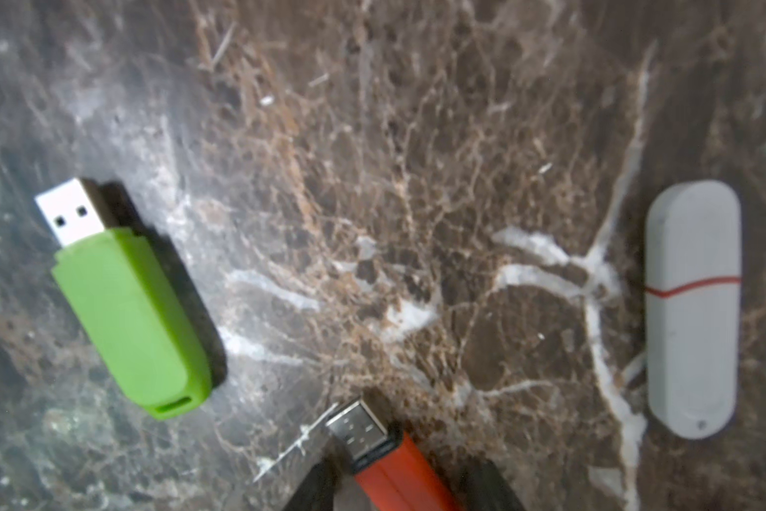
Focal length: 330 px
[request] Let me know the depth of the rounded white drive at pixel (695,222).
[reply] 0.073 m
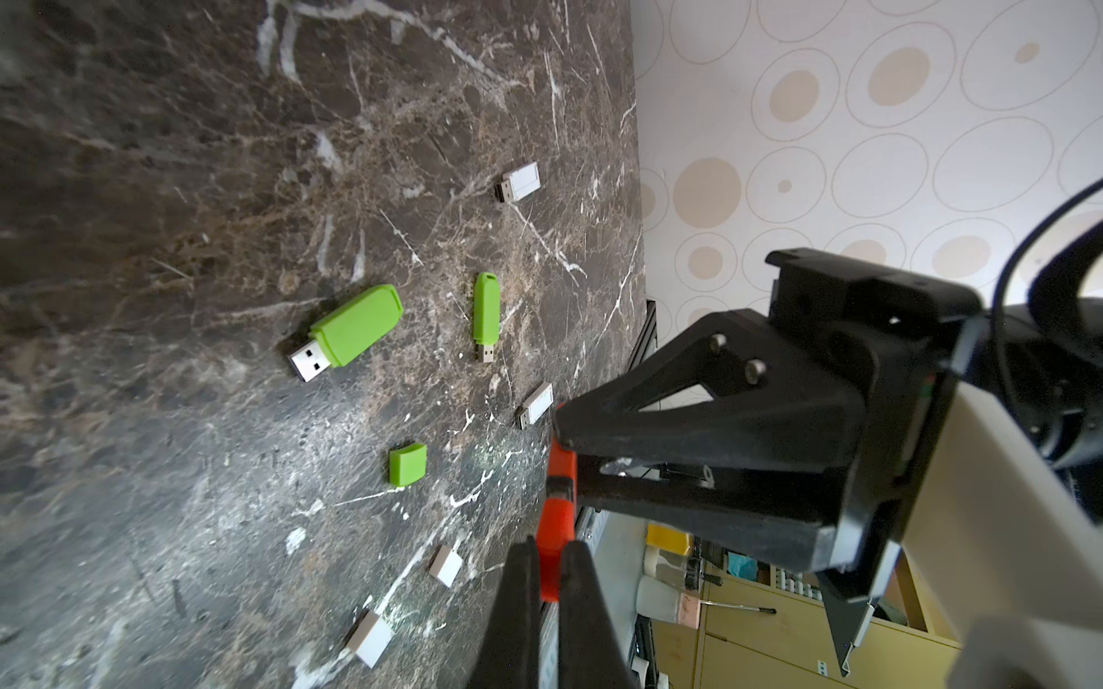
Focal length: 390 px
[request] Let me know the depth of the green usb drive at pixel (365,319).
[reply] 0.170 m
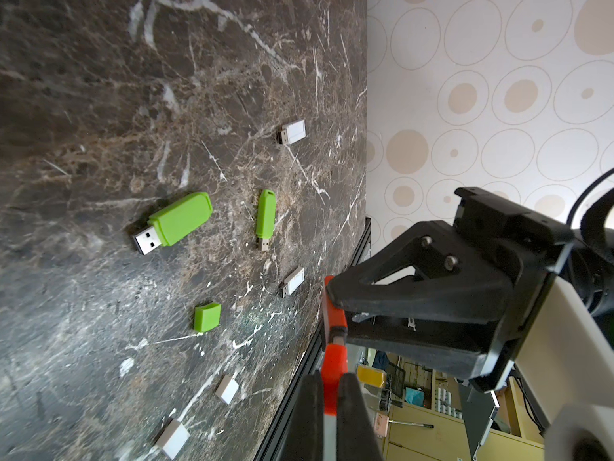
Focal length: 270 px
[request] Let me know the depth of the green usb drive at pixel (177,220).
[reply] 0.163 m
